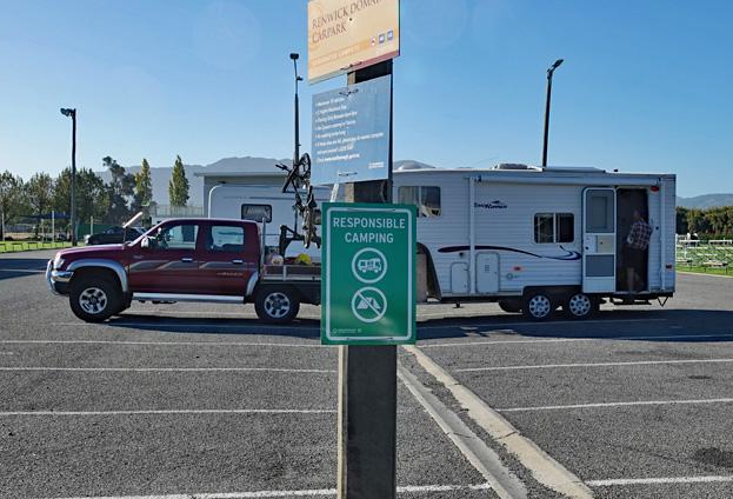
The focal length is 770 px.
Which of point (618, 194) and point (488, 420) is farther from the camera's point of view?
point (618, 194)

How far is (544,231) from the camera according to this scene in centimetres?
1517

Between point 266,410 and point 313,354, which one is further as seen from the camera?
point 313,354

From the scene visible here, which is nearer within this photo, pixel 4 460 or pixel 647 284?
pixel 4 460

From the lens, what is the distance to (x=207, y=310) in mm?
17494

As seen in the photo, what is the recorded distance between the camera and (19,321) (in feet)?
45.9

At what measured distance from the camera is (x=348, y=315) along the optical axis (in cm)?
322

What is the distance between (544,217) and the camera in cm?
1517

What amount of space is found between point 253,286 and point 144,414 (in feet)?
24.5

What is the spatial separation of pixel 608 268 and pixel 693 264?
27.0m

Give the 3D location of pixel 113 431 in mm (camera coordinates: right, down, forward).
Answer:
(-2100, 1512, 6498)

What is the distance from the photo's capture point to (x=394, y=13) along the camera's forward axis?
3327mm

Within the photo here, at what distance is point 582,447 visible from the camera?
5.95 m

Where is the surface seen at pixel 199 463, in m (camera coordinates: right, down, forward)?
(-1.19, 1.53, 5.57)

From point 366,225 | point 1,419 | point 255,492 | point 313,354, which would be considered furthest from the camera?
point 313,354

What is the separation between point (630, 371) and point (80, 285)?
10.0 meters

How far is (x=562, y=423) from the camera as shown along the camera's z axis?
679 centimetres

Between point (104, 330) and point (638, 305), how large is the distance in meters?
12.6

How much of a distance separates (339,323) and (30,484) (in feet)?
9.98

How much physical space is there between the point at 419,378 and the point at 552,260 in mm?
6952

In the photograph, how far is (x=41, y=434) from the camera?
6364mm

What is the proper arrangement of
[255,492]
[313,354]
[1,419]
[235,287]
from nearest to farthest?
[255,492]
[1,419]
[313,354]
[235,287]

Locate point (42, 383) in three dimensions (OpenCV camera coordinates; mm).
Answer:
(-3513, 1452, 8531)
